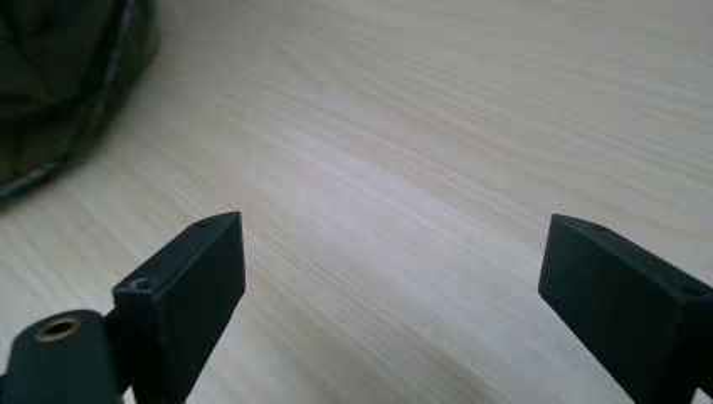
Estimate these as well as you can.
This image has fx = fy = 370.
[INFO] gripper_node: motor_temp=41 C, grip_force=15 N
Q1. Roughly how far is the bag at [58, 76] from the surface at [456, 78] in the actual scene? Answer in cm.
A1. 21.0 cm

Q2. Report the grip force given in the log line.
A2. The grip force is 15 N.

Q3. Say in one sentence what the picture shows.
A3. The picture shows a light wood-grain surface seen between two black gripper fingers, with part of a dark, soft-looking item in the upper left corner.

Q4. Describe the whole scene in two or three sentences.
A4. A pale wood-grain surface fills most of the view. Two black gripper fingers reach in from the lower left and lower right, with empty surface between them. A blurry, dark green fabric-like item with a lighter edge sits in the upper left corner.

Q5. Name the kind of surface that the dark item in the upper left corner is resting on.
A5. A light wood-grain surface

